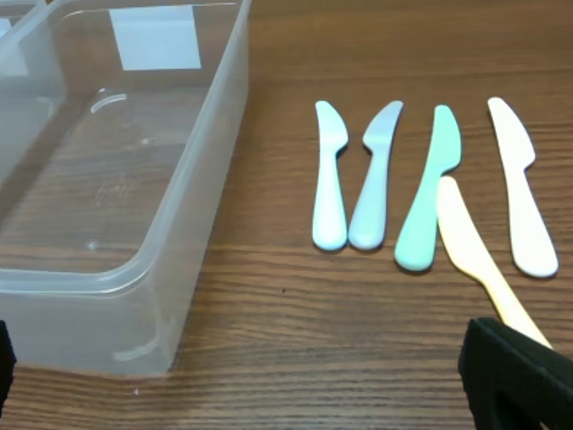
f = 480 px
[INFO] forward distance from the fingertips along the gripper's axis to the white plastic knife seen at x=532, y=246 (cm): 17
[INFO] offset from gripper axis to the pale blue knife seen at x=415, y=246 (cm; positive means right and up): +11, -10
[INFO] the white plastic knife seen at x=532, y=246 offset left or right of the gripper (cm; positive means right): +18
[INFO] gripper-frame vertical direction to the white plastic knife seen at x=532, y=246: down
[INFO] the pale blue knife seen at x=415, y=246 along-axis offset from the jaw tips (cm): 17
